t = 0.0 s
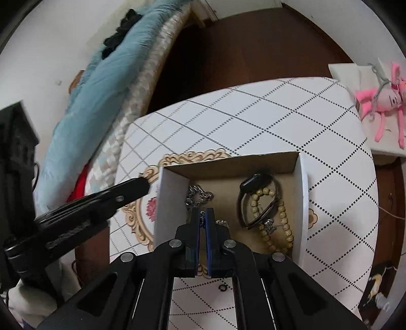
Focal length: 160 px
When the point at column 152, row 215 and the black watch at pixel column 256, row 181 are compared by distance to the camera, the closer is the black watch at pixel column 256, row 181.
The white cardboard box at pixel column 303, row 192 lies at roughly 121 mm from the camera.
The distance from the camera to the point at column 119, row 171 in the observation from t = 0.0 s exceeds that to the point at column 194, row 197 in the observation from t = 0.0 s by 134 mm.
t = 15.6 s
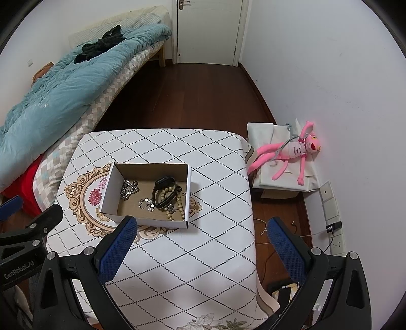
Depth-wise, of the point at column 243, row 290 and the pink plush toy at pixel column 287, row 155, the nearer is the point at column 243, row 290.
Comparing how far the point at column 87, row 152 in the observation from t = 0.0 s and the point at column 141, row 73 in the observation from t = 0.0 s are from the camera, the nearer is the point at column 87, row 152 in the observation from t = 0.0 s.
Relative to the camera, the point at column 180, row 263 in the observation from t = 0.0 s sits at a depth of 68 mm.
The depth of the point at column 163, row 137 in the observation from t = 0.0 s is 331 mm.
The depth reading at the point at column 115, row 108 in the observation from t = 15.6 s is 1202 mm.
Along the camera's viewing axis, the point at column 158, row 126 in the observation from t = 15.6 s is 1098 mm out.
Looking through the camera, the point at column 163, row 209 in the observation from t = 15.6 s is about 336 mm away.
